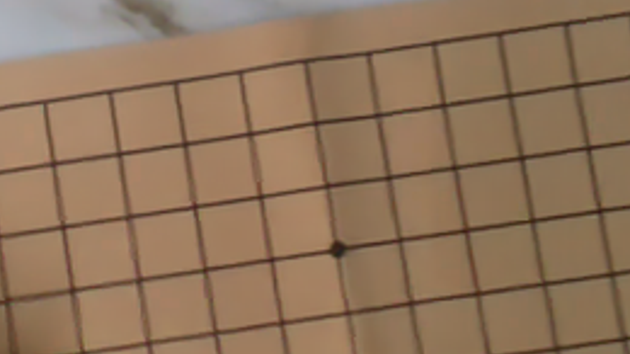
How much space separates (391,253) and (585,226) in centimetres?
6.9

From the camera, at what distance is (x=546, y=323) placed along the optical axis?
39.4 centimetres

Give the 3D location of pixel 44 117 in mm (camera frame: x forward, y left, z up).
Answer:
(383, 96, 21)

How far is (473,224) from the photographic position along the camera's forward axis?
39.5cm

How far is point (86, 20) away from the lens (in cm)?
38.9

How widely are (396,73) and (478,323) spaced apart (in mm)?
93

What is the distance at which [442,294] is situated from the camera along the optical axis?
0.39 m

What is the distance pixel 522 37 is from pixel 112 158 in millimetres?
153

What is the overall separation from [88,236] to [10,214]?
0.094 feet

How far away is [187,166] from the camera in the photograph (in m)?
0.39

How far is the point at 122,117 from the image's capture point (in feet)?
1.27

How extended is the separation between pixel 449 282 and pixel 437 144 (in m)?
0.05

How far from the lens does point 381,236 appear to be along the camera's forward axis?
39.1 cm

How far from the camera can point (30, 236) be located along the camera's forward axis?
14.87 inches

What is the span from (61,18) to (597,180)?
0.20 m

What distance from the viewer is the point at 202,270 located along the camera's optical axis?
0.38 metres

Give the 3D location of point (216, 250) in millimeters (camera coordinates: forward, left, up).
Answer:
(384, 35, -26)

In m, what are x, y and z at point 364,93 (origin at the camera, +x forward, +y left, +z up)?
(0.396, -0.018, 0.030)
